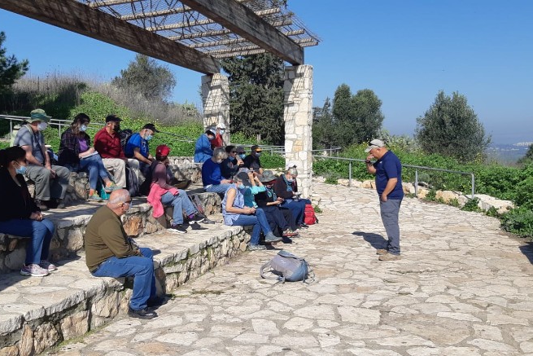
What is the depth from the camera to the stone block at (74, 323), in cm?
438.7
